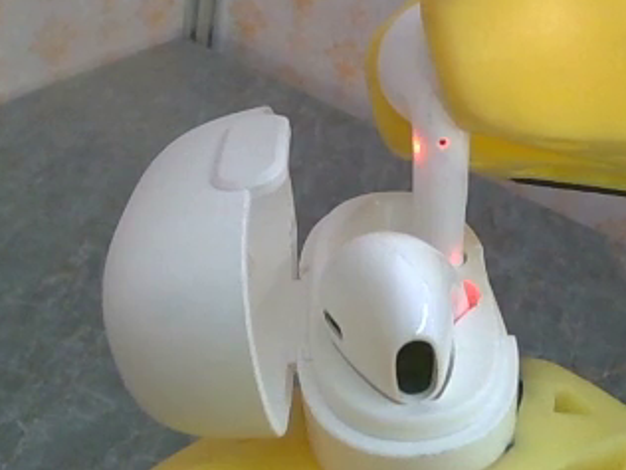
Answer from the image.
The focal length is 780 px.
Estimate the whitish earbud @ [389, 290]'s real width, not how big it looks in the image. Tell me briefly.
A grasp on the whitish earbud @ [389, 290] requires a jaw opening of about 12 millimetres.
What is the depth value of the whitish earbud @ [389, 290]? Tell me briefly.
The distance from the camera to the whitish earbud @ [389, 290] is 67 millimetres.
